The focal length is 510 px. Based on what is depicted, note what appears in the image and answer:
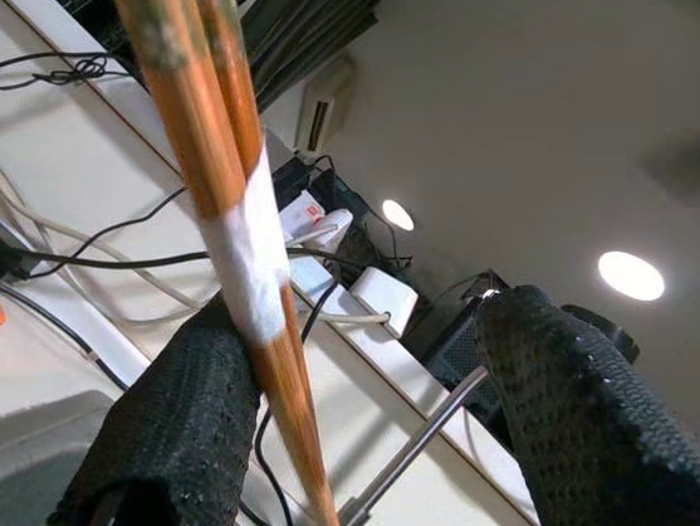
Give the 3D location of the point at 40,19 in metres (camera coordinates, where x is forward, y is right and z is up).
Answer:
(0.547, -0.343, 0.269)

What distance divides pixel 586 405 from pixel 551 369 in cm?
1.0

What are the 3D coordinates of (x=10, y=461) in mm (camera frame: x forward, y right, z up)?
(281, -193, -113)

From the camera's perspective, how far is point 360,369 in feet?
1.881

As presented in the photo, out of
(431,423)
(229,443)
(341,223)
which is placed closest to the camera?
(229,443)

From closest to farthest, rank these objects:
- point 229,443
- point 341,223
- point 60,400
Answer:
point 229,443, point 60,400, point 341,223

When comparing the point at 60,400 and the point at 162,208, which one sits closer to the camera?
the point at 60,400

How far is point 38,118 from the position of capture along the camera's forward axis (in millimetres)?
558

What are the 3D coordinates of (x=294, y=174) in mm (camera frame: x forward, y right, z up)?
(641, -71, 113)

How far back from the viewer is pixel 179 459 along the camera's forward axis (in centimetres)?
5.7

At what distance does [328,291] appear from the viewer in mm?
501

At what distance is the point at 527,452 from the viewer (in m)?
0.081

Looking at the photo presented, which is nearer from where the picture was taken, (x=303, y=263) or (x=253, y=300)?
(x=253, y=300)

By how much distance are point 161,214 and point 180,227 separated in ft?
0.082

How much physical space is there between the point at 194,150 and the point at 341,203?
57.7 cm

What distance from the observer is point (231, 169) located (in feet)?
0.207

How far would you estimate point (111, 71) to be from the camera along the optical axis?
1.796 feet

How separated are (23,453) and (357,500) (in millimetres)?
312

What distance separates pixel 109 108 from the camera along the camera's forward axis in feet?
1.865

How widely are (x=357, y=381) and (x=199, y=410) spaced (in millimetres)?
525

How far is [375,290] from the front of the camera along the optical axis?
1.769 feet

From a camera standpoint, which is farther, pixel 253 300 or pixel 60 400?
pixel 60 400

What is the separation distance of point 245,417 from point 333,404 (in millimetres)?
513
